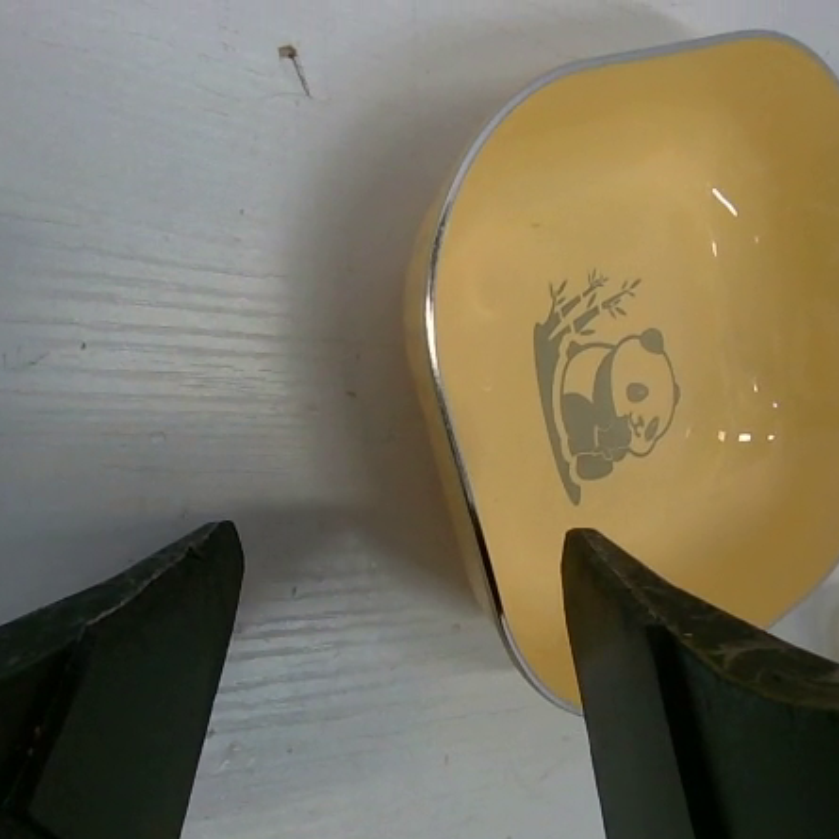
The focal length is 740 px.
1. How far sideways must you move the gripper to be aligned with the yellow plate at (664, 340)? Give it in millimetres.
right: 70
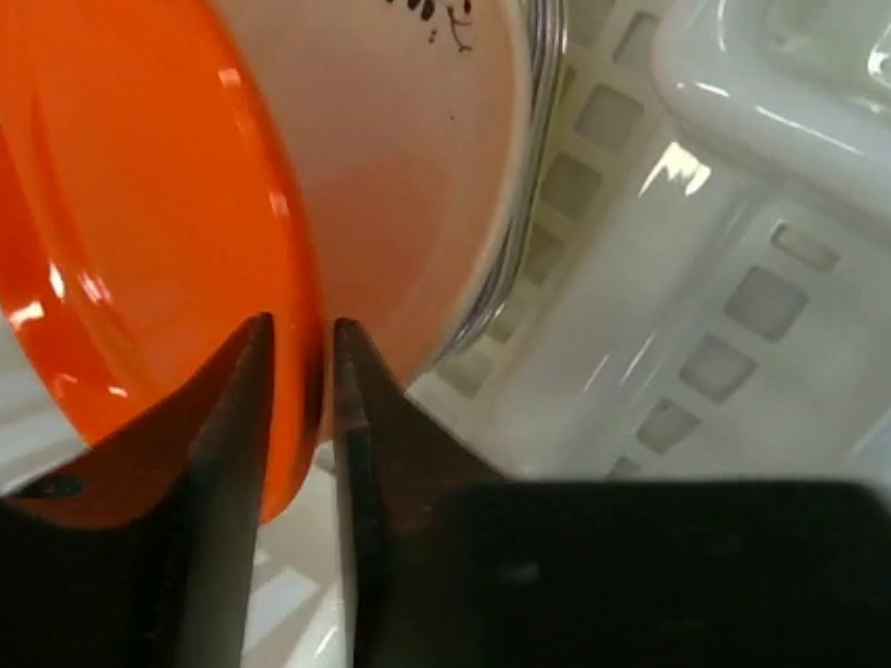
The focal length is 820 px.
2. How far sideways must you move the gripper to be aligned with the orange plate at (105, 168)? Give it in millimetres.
left: 52
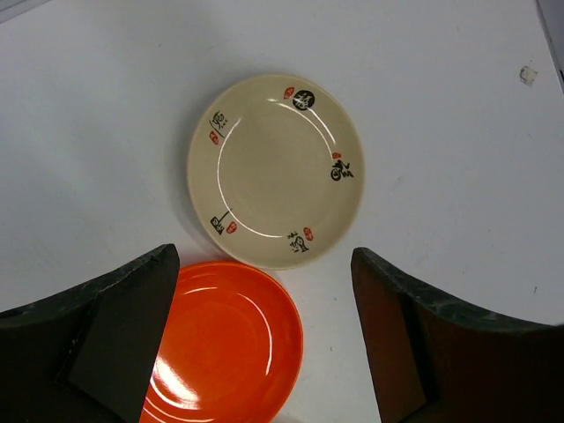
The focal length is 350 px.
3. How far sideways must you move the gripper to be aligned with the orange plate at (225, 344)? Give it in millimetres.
left: 34
